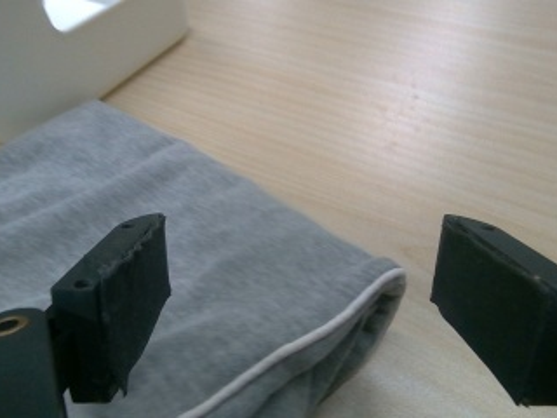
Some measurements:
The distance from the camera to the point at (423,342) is 16 cm.
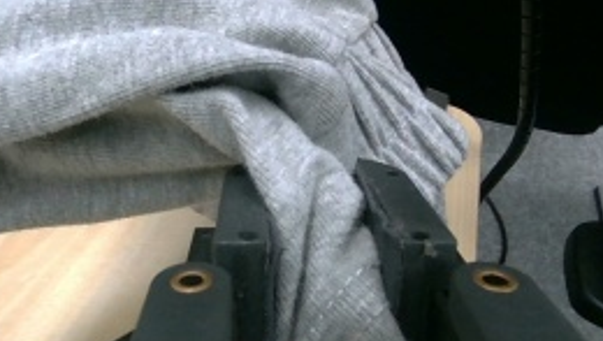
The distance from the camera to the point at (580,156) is 161 cm.
